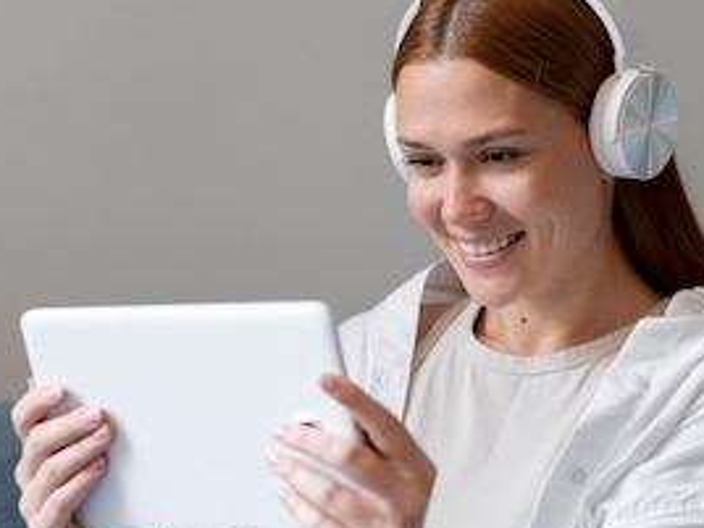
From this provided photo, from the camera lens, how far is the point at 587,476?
1.63m

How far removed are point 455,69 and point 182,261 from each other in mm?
710

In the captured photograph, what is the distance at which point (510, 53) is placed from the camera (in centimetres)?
165

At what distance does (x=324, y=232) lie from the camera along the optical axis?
229 centimetres

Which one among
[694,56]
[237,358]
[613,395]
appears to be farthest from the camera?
[694,56]

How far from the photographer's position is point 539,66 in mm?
1656

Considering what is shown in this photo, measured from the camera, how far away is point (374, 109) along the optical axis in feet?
7.49

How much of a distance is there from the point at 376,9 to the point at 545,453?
0.73 meters

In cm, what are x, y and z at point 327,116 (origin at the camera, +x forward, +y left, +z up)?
(228, 3, 16)

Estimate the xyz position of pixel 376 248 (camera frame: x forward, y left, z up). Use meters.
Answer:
(2.29, -0.03, 0.02)

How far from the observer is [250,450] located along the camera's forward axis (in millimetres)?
1370

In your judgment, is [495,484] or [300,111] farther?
[300,111]

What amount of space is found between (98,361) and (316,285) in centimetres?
89

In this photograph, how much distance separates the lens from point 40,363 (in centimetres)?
144

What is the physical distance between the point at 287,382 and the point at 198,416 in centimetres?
8

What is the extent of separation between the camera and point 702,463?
5.19 feet

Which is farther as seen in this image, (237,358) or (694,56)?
(694,56)

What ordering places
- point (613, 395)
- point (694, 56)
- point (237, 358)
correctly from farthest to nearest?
point (694, 56)
point (613, 395)
point (237, 358)

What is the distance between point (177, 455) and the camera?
141 cm

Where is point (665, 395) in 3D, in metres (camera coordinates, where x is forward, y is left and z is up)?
(1.65, -0.26, -0.11)

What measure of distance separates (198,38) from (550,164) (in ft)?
2.37

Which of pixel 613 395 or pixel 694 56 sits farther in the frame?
pixel 694 56

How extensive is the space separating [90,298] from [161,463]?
91 centimetres
